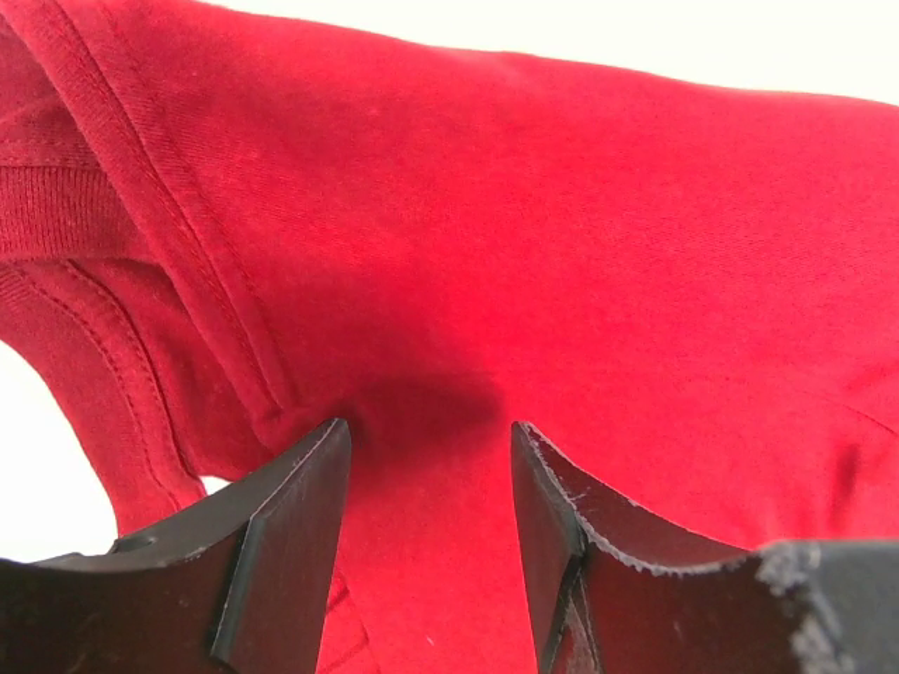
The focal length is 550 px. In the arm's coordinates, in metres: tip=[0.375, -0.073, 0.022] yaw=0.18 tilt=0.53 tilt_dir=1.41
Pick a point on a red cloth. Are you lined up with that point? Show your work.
Red cloth: pixel (278, 225)
Going straight down, the gripper lands at: (423, 418)
Gap right in the picture: about -0.035 m
Gap up in the picture: about 0.055 m
Picture right, in the arm's axes = (cos(yaw), sin(yaw)) = (cos(0.18), sin(0.18)) = (0.984, 0.179)
Picture up, in the arm's axes = (-sin(yaw), cos(yaw)) = (-0.179, 0.984)
Move = gap right * picture right + gap up * picture up = -0.035 * (0.984, 0.179) + 0.055 * (-0.179, 0.984) = (-0.044, 0.048) m
Goal = tip + move = (0.375, -0.073) + (-0.044, 0.048) = (0.331, -0.025) m
Length of the move = sqrt((-0.044)^2 + 0.048^2) = 0.065 m
Lined up (within 0.02 m)? 0.065 >= 0.02, so no
